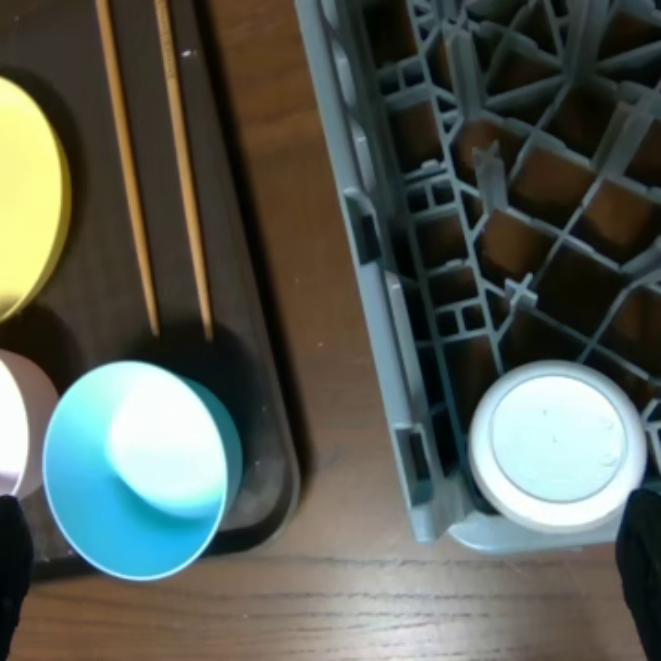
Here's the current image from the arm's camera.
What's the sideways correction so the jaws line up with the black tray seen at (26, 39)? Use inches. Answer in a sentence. The lateral move that lines the hand up with the black tray seen at (26, 39) is 8.1 in left.
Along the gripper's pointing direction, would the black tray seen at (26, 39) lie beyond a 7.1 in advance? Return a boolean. true
